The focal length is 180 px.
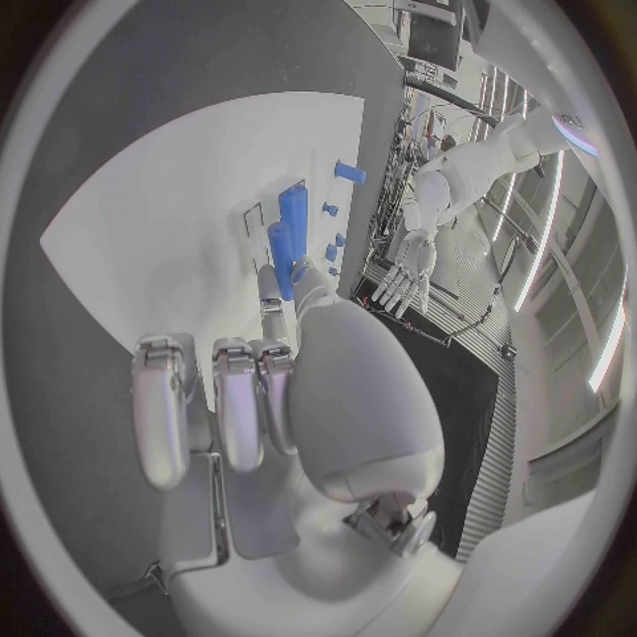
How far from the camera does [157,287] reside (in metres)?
0.091

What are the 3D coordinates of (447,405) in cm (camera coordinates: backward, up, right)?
(-95.2, -47.3, 91.5)

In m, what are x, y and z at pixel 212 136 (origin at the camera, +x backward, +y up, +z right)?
(-0.082, 0.094, -0.064)

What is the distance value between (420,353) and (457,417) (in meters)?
0.465

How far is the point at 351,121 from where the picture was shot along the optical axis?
20.7 cm

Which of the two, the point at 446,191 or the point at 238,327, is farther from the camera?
the point at 446,191

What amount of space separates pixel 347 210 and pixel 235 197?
279mm

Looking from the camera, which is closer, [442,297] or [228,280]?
[228,280]

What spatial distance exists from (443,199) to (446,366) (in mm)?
1148

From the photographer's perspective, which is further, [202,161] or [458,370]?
[458,370]

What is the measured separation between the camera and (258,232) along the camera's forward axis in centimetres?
14.3

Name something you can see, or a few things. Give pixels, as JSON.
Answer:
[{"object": "block", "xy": [285, 232]}, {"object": "board", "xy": [147, 226]}]

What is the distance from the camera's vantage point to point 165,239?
0.085 meters

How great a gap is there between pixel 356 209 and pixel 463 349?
1316mm

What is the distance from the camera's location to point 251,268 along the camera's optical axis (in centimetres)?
17.0

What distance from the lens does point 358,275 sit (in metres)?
0.883

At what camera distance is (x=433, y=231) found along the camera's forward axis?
32.0 centimetres

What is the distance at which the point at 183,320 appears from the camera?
0.391 ft
